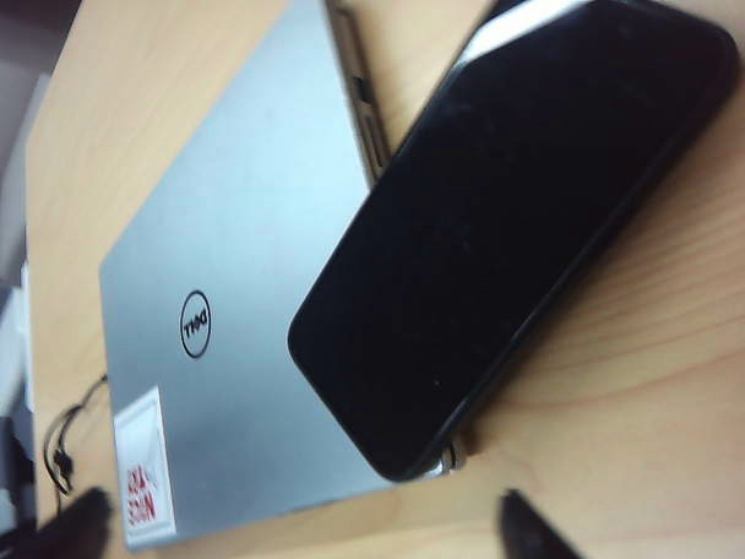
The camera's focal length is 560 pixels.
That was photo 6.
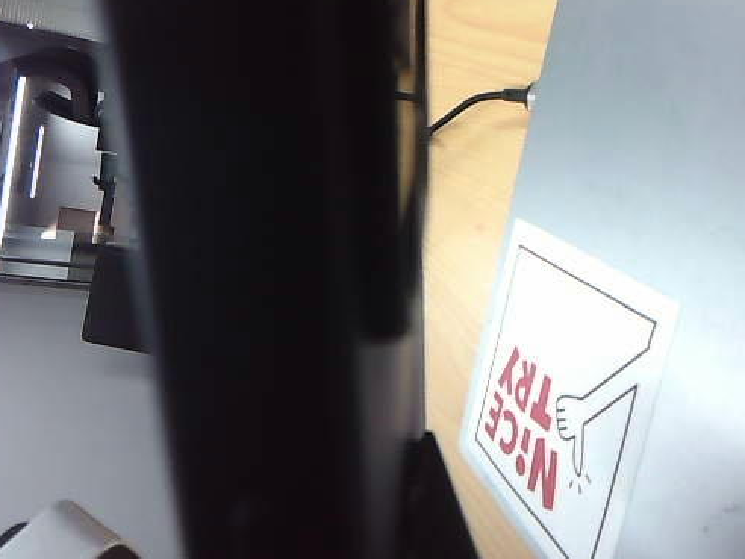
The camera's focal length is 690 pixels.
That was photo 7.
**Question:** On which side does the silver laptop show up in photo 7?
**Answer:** right

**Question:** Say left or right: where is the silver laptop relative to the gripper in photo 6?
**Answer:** left

